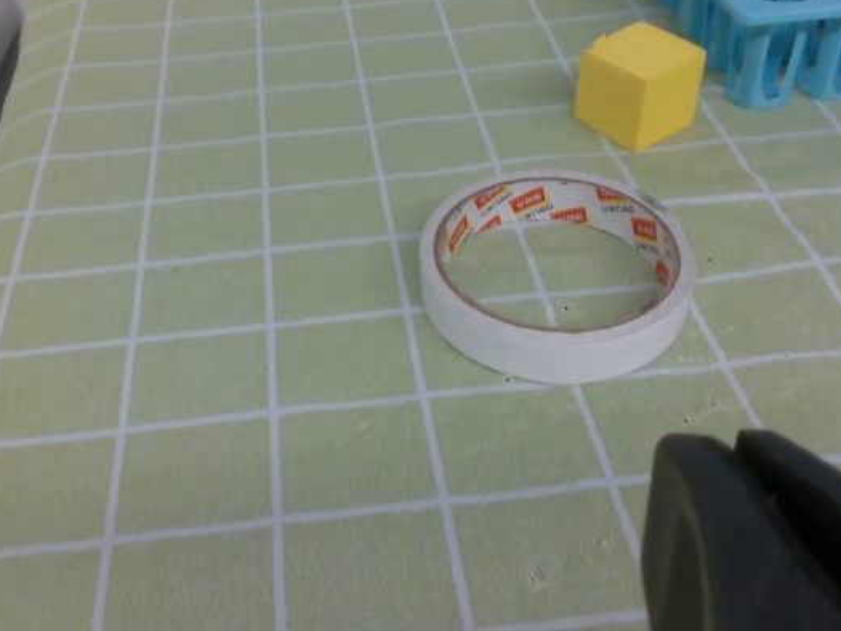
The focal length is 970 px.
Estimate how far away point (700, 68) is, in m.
0.41
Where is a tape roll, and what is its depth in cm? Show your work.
Position in the image: (543, 354)
Opposite edges: (422, 277), (696, 277)
Apparent span = 696 - 422 = 274 px
Real span: about 9.0 cm
Depth = focal length * real span / apparent span = 970 * 9.0 / 274 = 31.9 cm
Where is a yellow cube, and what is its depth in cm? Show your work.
Position in the image: (639, 82)
Opposite edges: (626, 147), (650, 26)
Apparent span = sqrt((650 - 626)^2 + (147 - 26)^2) = 123 px
Real span: about 5.2 cm
Depth = focal length * real span / apparent span = 970 * 5.2 / 123 = 41.0 cm
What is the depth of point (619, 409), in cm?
31.0
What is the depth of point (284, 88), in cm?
47.7
